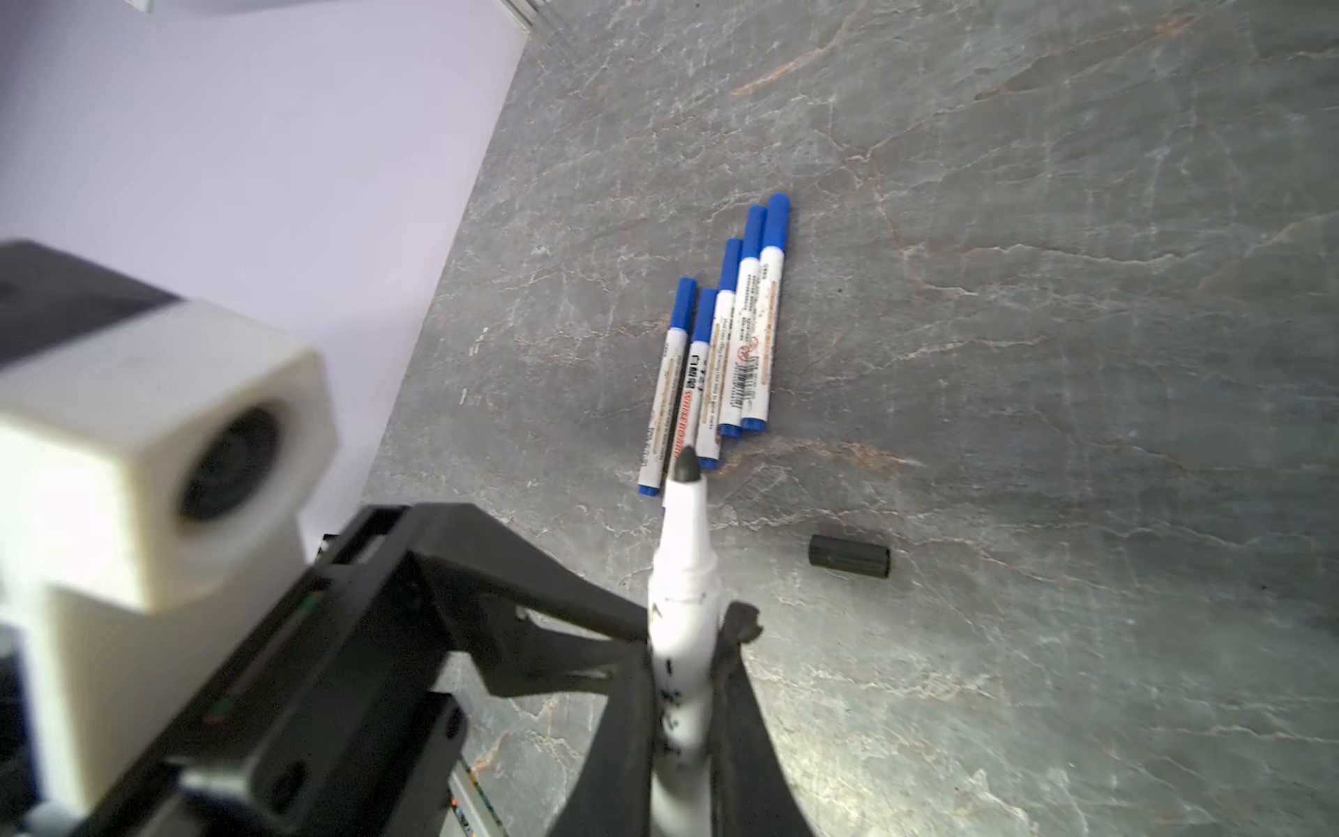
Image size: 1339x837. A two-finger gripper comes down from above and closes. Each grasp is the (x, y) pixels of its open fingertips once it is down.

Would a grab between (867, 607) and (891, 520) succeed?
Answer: Yes

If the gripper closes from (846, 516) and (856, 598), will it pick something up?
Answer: Yes

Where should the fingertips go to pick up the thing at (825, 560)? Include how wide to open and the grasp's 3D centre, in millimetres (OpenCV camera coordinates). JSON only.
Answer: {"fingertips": [[850, 598], [854, 515]], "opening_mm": 35, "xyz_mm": [81, 67, 219]}

